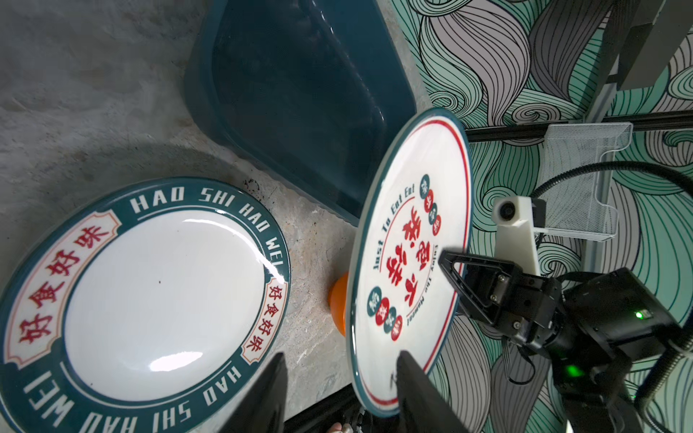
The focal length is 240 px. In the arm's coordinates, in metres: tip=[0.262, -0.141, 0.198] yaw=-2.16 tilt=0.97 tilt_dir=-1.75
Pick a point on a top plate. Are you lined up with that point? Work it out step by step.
Top plate: pixel (417, 208)
Spot straight below the gripper: (162, 271)
Offset right in the picture ≈ 0.117 m
Offset up in the picture ≈ 0.048 m
Picture right, in the arm's axes = (cos(yaw), sin(yaw)) = (cos(-2.16), sin(-2.16)) = (-0.556, -0.831)
Picture up, in the arm's axes = (-sin(yaw), cos(yaw)) = (0.831, -0.556)
Move = offset right · picture right + offset up · picture up = 0.117 · (-0.556, -0.831) + 0.048 · (0.831, -0.556) = (-0.025, -0.124) m
Goal = tip + move = (0.262, -0.141) + (-0.025, -0.124) = (0.237, -0.265) m
Length of the move = √((-0.025)² + (-0.124)²) = 0.126 m
Lined up (within 0.02 m)? 0.126 ≥ 0.02, so no
